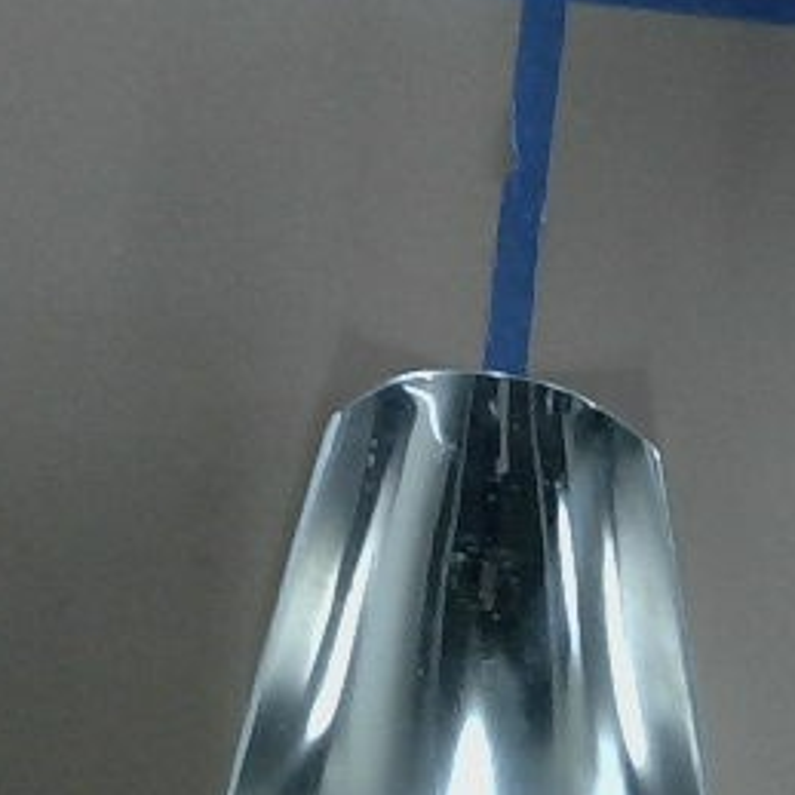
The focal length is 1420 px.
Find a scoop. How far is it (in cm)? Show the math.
Location: (465, 793)
Edge pixels: (237, 748), (698, 748)
Apparent size = 698 - 237 = 461 px
True size ≈ 9.5 cm
Distance = focal length × true size / apparent size = 1420 × 9.5 / 461 = 29.3 cm
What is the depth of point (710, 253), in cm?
31.5
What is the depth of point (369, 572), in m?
0.296
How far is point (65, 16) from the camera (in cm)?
31.5
